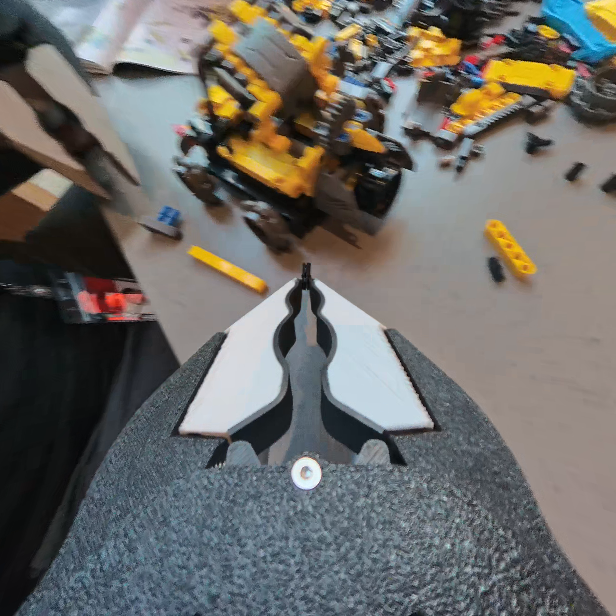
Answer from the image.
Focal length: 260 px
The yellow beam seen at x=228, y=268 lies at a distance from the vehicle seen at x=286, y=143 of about 9.1 centimeters.
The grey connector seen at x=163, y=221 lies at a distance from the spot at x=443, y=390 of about 23.3 centimeters.
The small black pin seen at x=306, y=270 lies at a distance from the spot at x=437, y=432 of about 11.2 centimeters.
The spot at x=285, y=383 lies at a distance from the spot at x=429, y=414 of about 4.0 centimeters.
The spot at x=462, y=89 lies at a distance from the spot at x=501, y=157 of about 6.4 centimeters.
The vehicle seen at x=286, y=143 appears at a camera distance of 14.5 centimeters.
